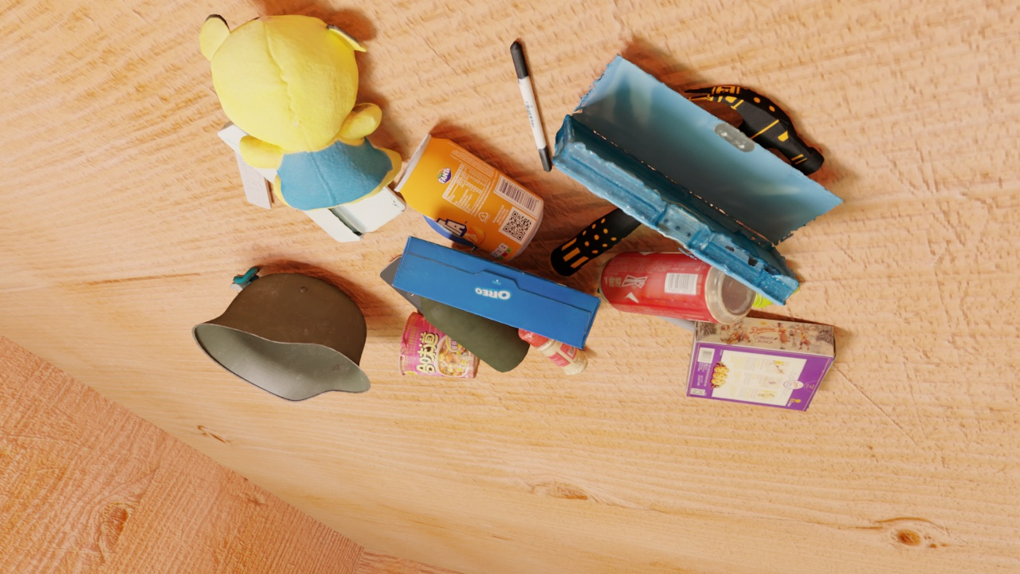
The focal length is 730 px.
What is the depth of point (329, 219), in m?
0.822
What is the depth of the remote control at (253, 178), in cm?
92.5
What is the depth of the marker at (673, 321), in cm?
86.8
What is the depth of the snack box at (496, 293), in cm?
80.2
